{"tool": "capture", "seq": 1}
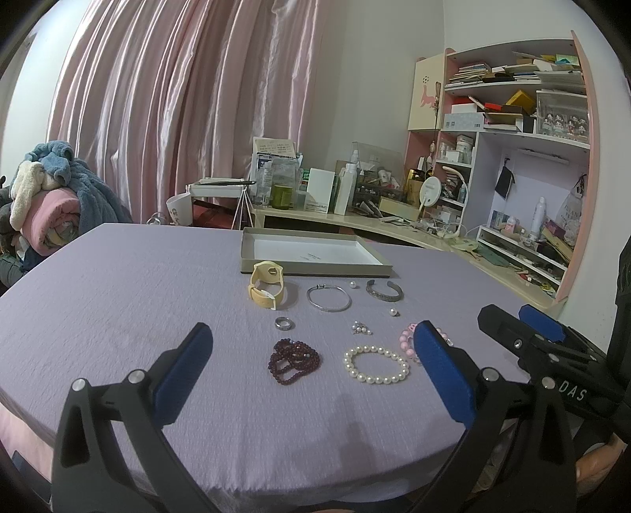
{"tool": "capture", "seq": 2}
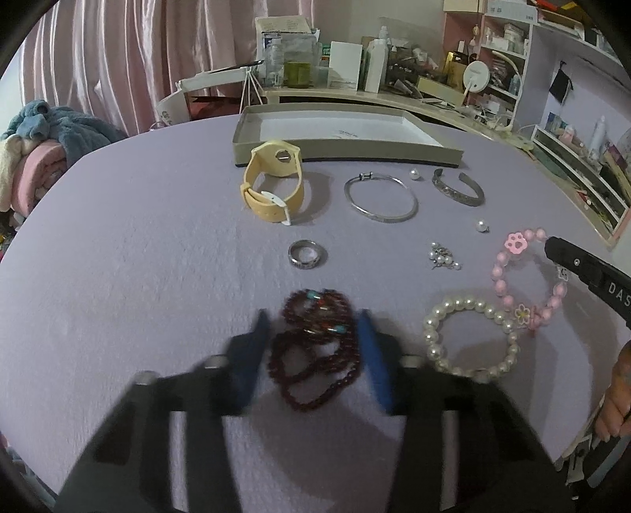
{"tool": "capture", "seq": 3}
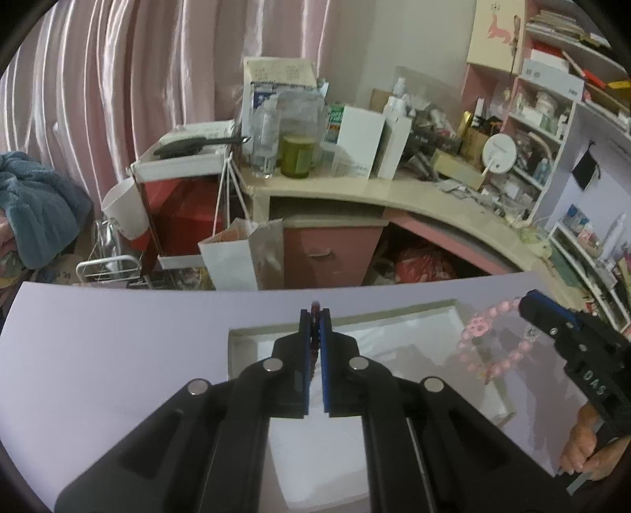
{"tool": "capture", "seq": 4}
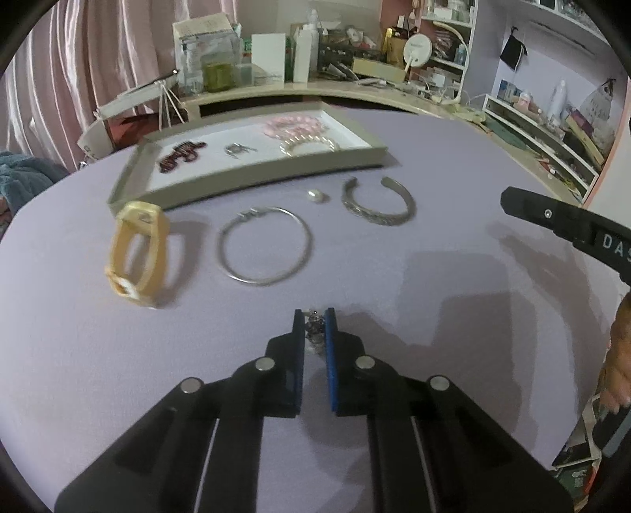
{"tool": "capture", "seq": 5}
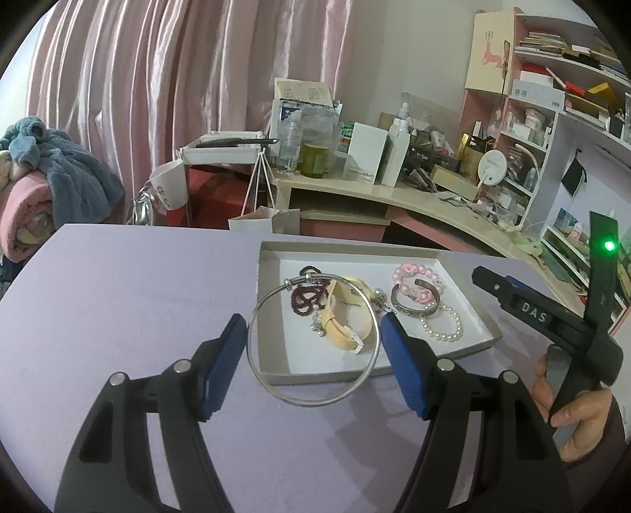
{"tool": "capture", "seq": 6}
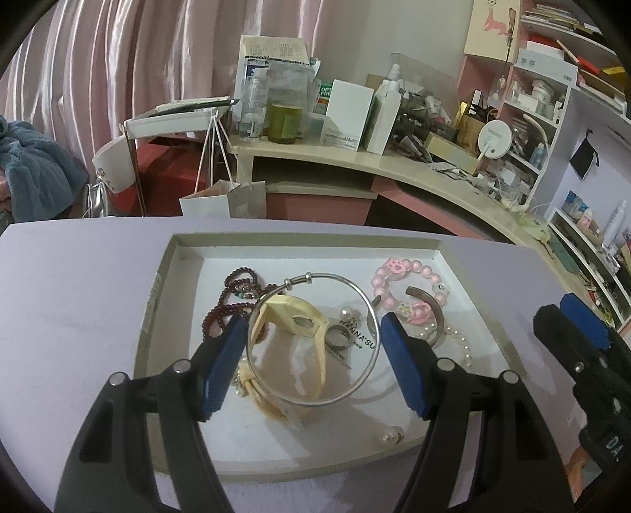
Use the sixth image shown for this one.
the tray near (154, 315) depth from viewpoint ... 13.9cm
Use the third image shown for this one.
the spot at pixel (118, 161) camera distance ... 58.6cm
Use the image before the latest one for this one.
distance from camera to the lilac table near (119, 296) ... 22.2cm
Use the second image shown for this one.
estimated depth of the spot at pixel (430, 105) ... 72.5cm
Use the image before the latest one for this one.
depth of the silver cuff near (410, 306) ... 29.9cm
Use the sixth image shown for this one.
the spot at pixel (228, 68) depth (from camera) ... 60.3cm
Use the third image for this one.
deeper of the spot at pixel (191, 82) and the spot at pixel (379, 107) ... The spot at pixel (379, 107)
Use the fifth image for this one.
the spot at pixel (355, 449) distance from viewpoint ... 15.0cm
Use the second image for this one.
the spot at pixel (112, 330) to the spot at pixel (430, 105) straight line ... 105.7cm
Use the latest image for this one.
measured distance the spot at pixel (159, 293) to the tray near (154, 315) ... 2.1cm
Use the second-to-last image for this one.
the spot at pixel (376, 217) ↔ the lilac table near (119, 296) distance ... 73.4cm
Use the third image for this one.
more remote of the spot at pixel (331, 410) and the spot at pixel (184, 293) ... The spot at pixel (184, 293)
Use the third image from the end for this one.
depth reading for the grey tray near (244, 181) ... 21.0cm
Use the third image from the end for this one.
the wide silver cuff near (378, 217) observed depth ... 19.7cm
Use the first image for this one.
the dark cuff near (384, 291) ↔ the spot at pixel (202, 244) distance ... 39.0cm
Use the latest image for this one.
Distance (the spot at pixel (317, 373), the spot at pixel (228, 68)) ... 90.3cm
